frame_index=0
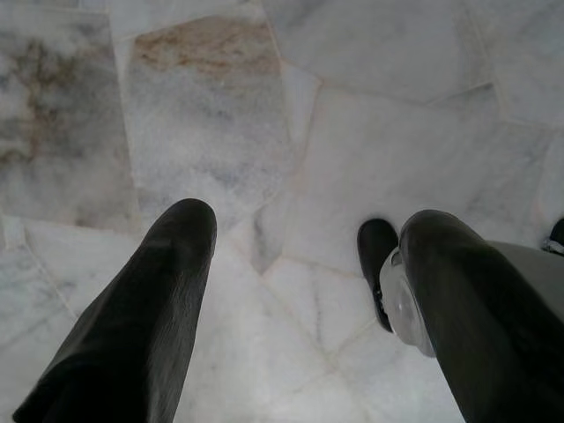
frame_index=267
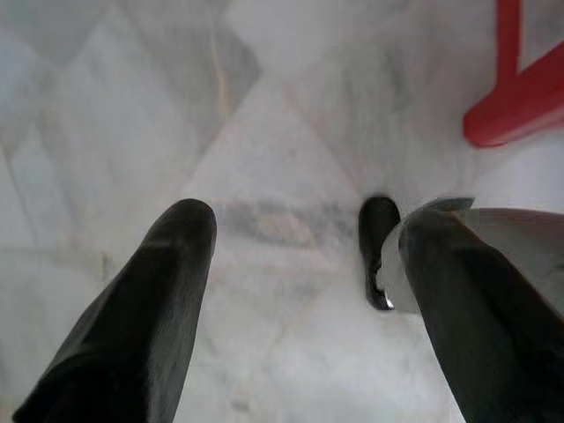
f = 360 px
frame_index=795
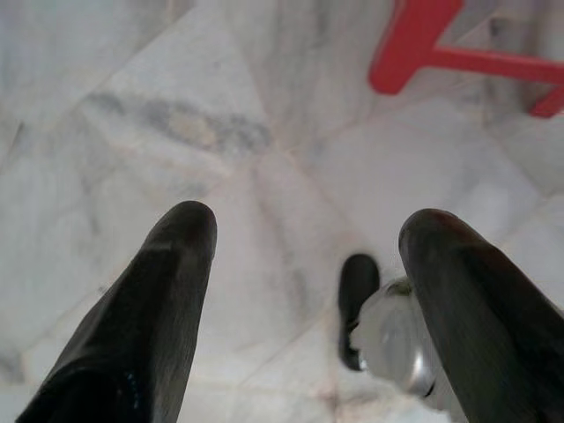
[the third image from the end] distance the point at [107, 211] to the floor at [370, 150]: 51.6 centimetres.
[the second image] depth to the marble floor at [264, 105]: 64.2 centimetres.
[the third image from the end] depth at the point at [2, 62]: 72.3 centimetres.
